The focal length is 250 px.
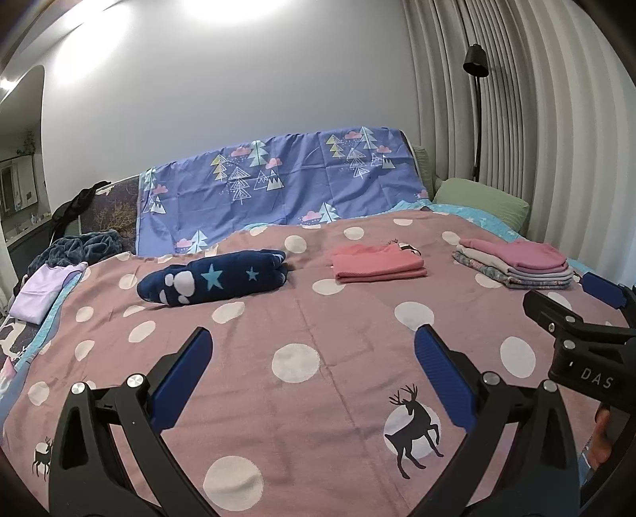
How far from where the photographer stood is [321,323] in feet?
1.27

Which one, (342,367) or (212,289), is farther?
(212,289)

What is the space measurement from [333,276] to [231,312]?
0.22 meters

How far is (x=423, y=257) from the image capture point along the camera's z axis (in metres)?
0.67

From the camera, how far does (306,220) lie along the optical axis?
110.8 cm

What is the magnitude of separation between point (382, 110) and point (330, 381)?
1.60m

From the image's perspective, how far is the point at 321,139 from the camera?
1.18 m

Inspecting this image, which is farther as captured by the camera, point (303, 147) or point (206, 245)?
point (303, 147)

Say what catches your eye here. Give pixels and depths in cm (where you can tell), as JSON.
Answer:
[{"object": "navy star garment", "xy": [214, 282], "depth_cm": 50.4}, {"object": "lilac garment", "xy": [40, 292]}]

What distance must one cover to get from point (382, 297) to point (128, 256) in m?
0.89

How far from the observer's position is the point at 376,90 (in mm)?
1293

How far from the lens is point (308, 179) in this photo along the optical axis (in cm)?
115.6

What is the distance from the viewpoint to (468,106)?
101.7cm

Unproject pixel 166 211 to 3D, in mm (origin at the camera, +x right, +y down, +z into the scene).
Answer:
(-717, -225, 1031)

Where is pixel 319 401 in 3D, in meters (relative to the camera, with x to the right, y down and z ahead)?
(0.008, 0.174, 0.259)

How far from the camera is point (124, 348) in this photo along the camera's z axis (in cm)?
34.8

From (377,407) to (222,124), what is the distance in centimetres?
142.1

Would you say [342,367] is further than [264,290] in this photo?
No
